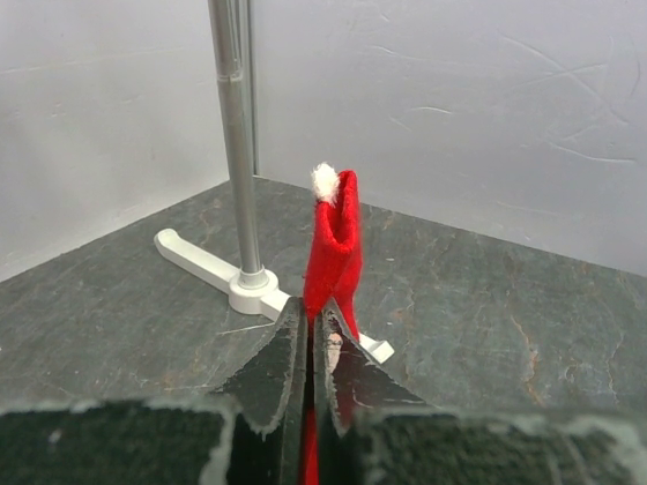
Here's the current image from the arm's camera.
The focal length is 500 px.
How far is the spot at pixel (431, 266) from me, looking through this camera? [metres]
About 0.673 metres

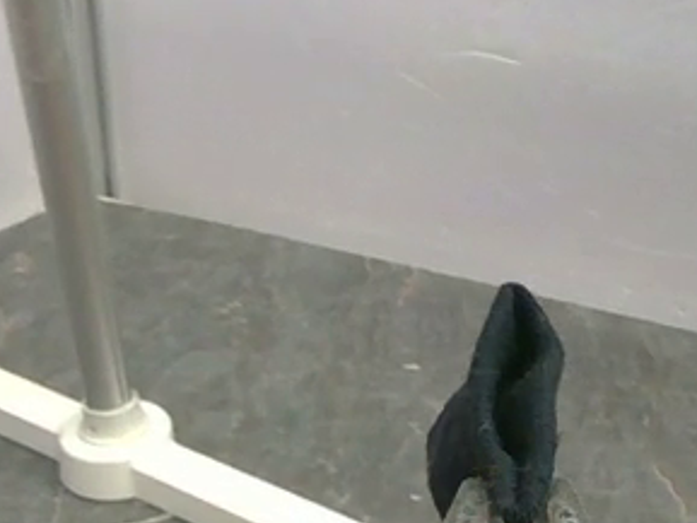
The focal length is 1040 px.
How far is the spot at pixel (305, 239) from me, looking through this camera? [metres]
About 0.917 metres

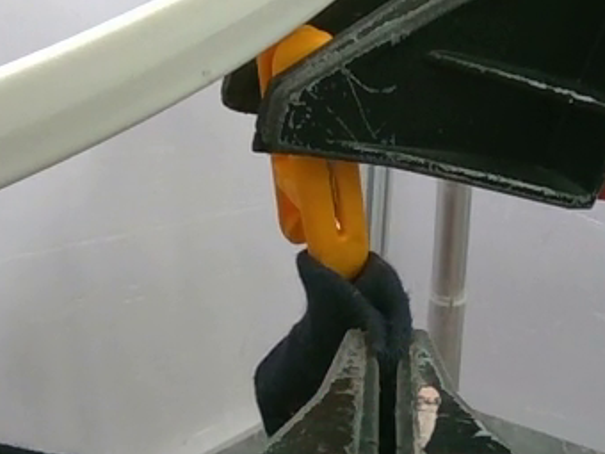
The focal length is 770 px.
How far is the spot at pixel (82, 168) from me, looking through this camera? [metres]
About 0.652 metres

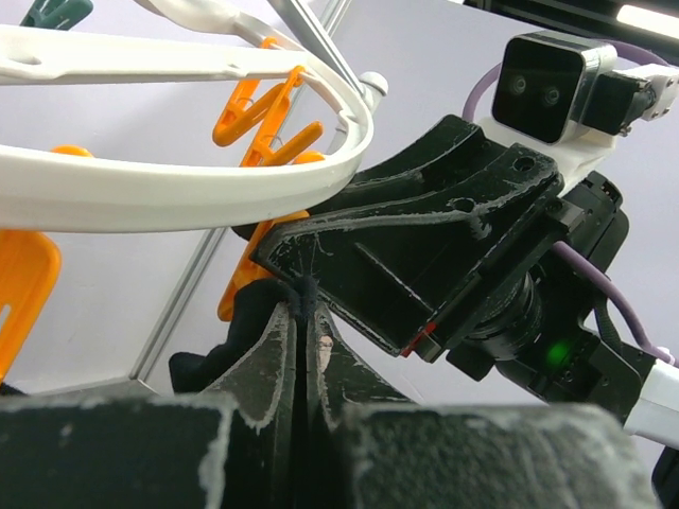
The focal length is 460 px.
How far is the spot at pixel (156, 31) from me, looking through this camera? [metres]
About 0.591 metres

